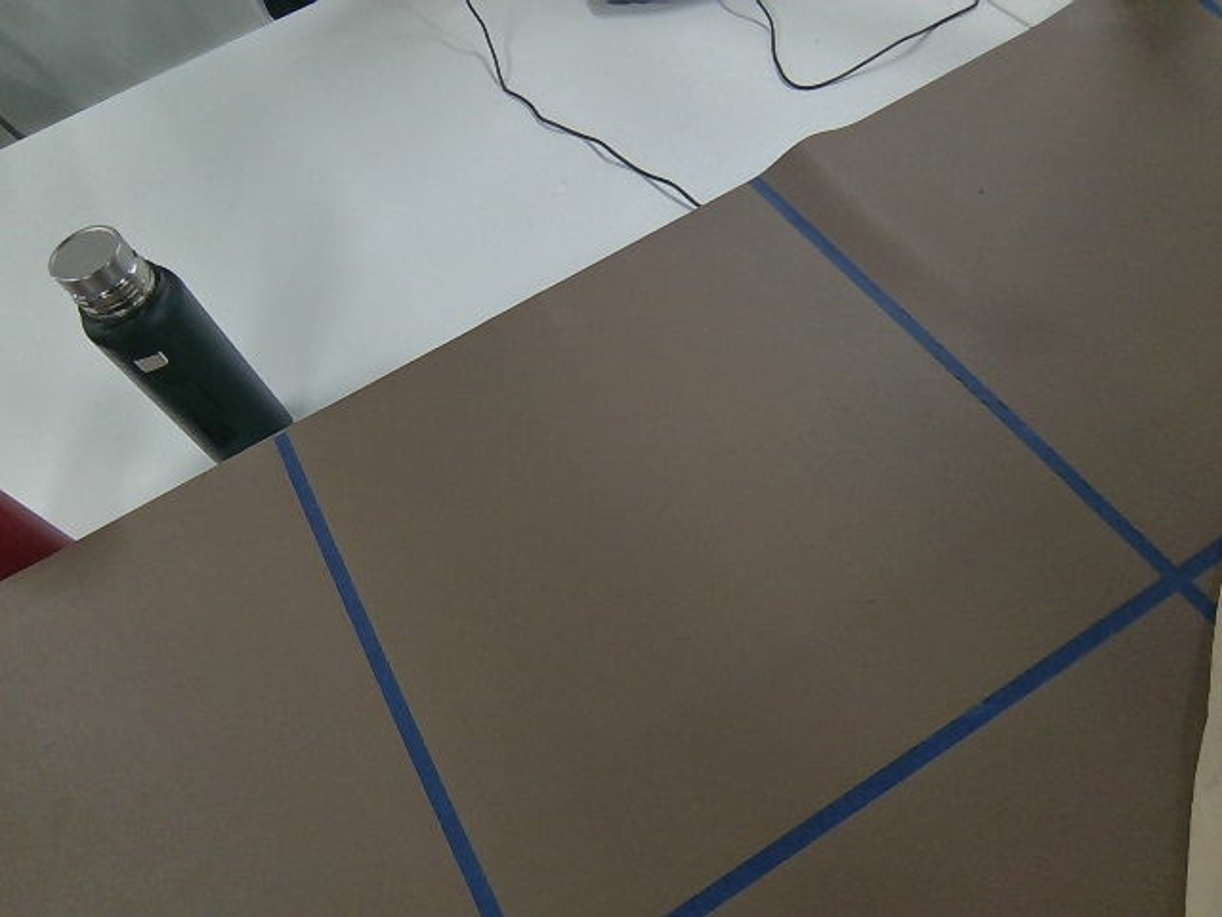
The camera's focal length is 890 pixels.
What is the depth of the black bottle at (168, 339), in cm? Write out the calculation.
True size ~ 6.6 cm
Edges: (131, 377), (201, 307)
Size in pixels = sqrt((201 - 131)**2 + (377 - 307)**2) = 99 px
Depth = focal length * true size / size in pixels = 890 * 6.6 / 99 = 59.3 cm
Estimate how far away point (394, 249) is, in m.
0.857
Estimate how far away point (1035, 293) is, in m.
0.592
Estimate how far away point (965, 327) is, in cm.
58.7
